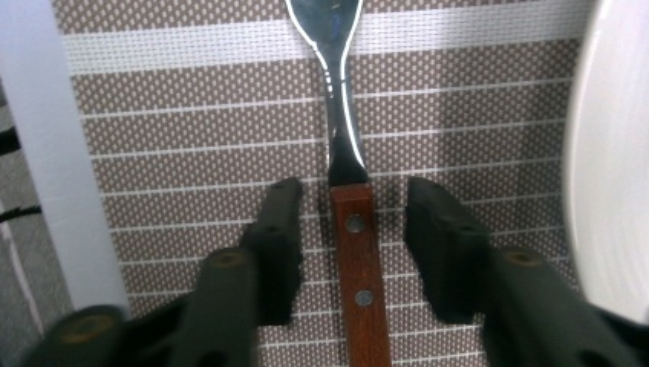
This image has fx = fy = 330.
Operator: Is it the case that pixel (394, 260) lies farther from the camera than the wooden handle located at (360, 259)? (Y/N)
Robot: Y
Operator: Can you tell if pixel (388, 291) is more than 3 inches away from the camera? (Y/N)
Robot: Y
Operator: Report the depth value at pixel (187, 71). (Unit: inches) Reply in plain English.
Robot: Relative to the camera, pixel (187, 71) sits at a depth of 3.9 inches.
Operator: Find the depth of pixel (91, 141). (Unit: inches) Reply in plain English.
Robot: Measured from the camera, pixel (91, 141) is 4.1 inches away.
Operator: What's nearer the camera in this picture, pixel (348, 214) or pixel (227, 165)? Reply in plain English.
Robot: Of pixel (348, 214) and pixel (227, 165), the camera is closer to pixel (348, 214).
